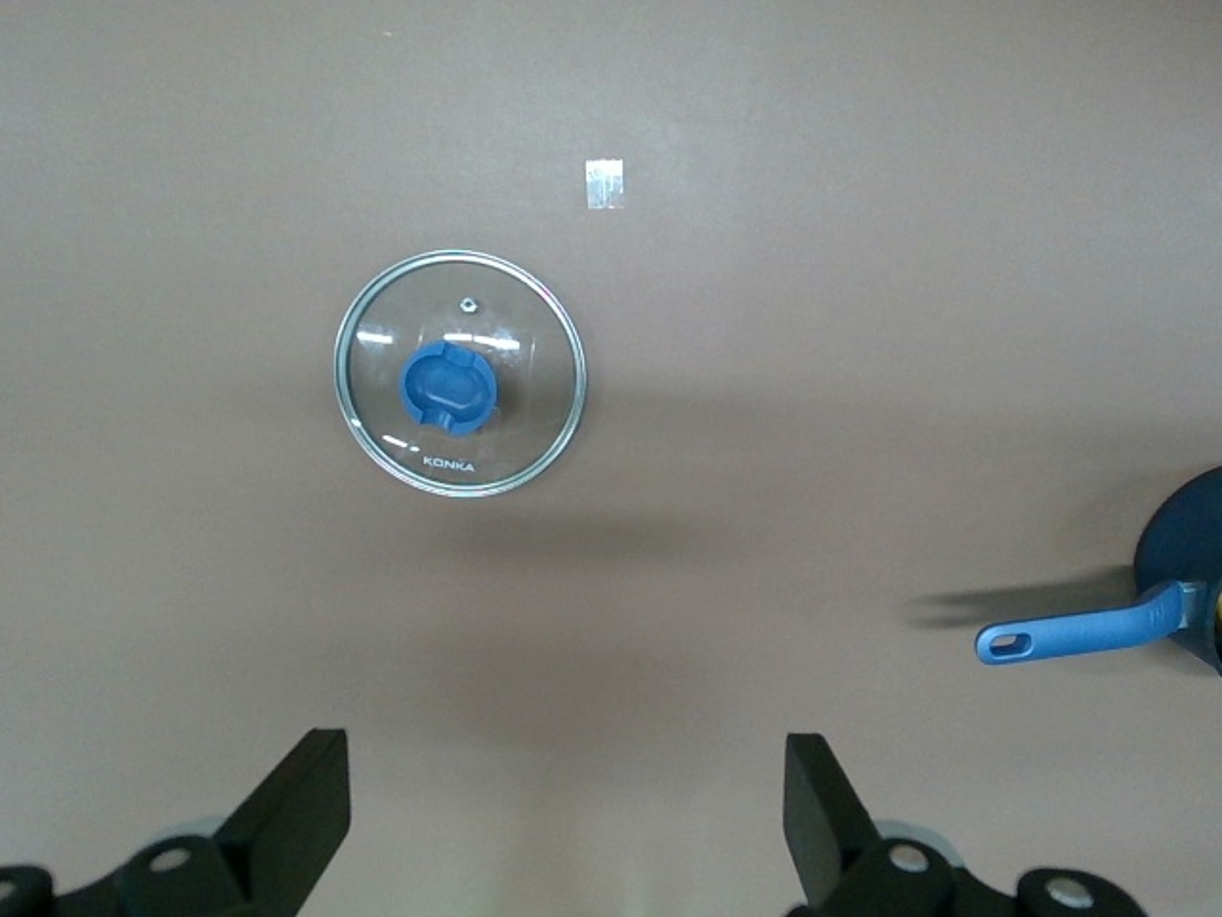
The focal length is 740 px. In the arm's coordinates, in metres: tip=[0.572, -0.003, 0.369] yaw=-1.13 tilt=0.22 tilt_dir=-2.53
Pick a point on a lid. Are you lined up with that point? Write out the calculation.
Lid: pixel (461, 362)
Where the gripper would land: (581, 395)
Error right in the picture ≈ -0.074 m
Error up in the picture ≈ 0.034 m
Picture right, in the arm's axes = (cos(yaw), sin(yaw)) = (cos(-1.13), sin(-1.13)) = (0.427, -0.904)
Picture up, in the arm's axes = (-sin(yaw), cos(yaw)) = (0.904, 0.427)
Move = error right · picture right + error up · picture up = -0.074 · (0.427, -0.904) + 0.034 · (0.904, 0.427) = (-0.001, 0.081) m
Goal = tip + move = (0.572, -0.003) + (-0.001, 0.081) = (0.571, 0.078) m
Length of the move = √((-0.001)² + 0.081²) = 0.081 m
Lined up (within 0.02 m)? 0.081 ≥ 0.02, so no
